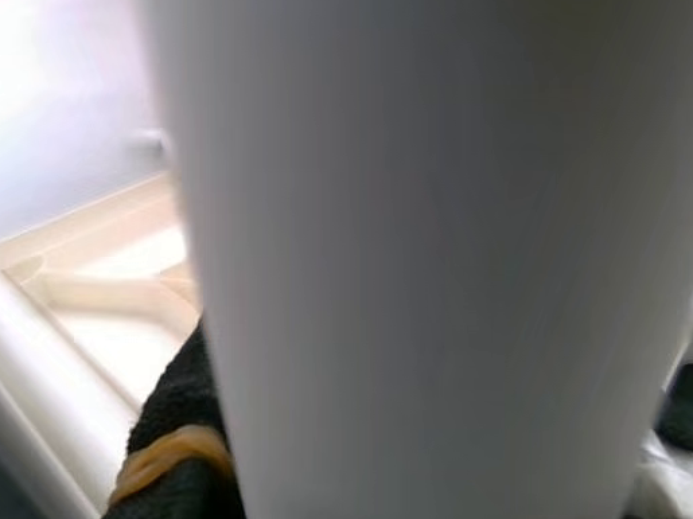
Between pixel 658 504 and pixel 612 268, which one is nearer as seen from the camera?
pixel 612 268

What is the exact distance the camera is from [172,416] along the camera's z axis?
7.1 cm

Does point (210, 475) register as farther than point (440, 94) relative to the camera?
Yes

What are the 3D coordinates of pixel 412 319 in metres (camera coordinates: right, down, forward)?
(0.006, 0.006, 0.052)

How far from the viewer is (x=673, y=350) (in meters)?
0.07

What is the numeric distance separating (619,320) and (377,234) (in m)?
0.03

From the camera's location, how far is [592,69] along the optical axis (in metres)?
0.04

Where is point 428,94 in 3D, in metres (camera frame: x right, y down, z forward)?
(0.006, -0.013, 0.042)

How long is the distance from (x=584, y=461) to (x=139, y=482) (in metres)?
0.05

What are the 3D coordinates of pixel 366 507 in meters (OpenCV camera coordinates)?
(0.002, 0.029, 0.066)

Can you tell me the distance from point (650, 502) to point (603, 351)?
3.0 cm

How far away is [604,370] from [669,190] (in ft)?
0.06

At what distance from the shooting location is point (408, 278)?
5.0 centimetres

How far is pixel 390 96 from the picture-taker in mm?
43

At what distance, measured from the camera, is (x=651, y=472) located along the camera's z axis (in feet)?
0.23

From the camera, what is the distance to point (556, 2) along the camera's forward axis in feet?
0.13

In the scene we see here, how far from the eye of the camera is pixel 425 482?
0.06 metres

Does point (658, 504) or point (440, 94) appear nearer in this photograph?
point (440, 94)

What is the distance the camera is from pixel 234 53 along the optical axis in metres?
0.05

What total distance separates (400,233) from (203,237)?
2.4 centimetres
